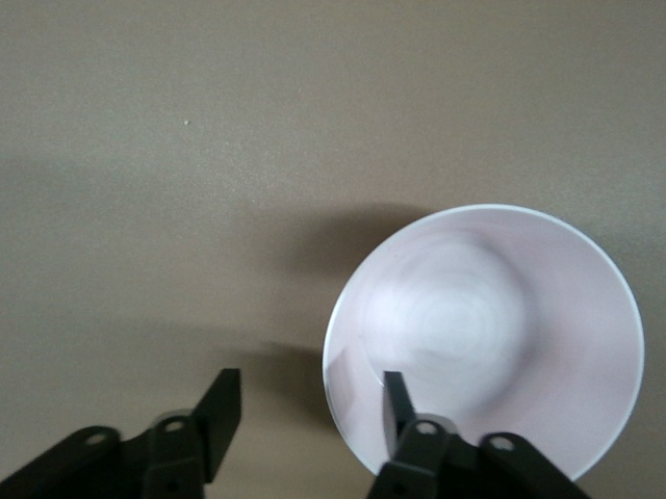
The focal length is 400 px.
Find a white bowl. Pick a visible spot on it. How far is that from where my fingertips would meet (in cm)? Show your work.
Where the fingertips would meet: at (310, 406), depth ~ 16.4 cm
White bowl: at (505, 316), depth ~ 18.7 cm
Forward = object depth - fingertip depth = 18.7 - 16.4 = 2.3 cm
Right of the fingertips ~ 8.9 cm
Down from the fingertips ~ -3.3 cm
Distance = sqrt(forward**2 + right**2 + down**2) = sqrt(2.3**2 + 8.9**2 + (-3.3)**2) = 9.8 cm
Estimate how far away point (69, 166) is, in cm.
18.7
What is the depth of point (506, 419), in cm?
18.7
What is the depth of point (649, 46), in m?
0.181
